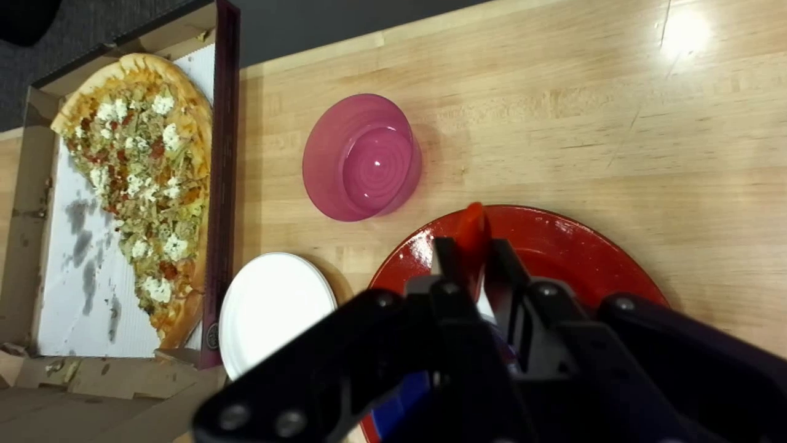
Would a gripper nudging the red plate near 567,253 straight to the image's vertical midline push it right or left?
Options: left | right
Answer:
left
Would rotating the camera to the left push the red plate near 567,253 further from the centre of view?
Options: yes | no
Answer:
yes
